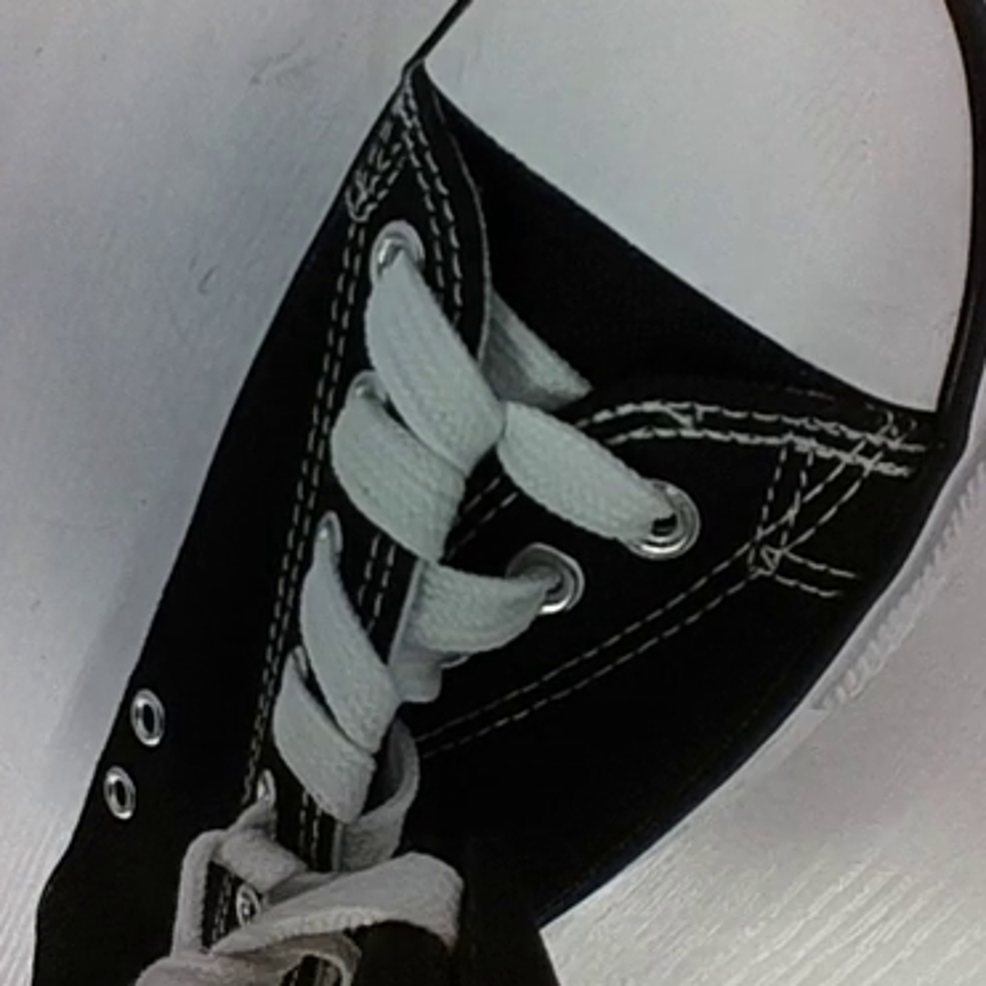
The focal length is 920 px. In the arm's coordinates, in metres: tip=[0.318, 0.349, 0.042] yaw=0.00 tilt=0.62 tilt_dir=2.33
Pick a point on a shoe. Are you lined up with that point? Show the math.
Shoe: pixel (623, 418)
Spot straight below the gripper: (536, 803)
Gap right in the picture ≈ 0.014 m
Gap up in the picture ≈ 0.049 m
Picture right, in the arm's axes = (cos(yaw), sin(yaw)) = (cos(0.00), sin(0.00)) = (1.000, 0.000)
Picture up, in the arm's axes = (-sin(yaw), cos(yaw)) = (0.000, 1.000)
Move = gap right × picture right + gap up × picture up = 0.014 × (1.000, 0.000) + 0.049 × (0.000, 1.000) = (0.014, 0.049) m
Target = tip + move = (0.318, 0.349) + (0.014, 0.049) = (0.332, 0.398) m
Distance to move = √(0.014² + 0.049²) = 0.051 m
Lined up (within 0.02 m)? 0.051 ≥ 0.02, so no
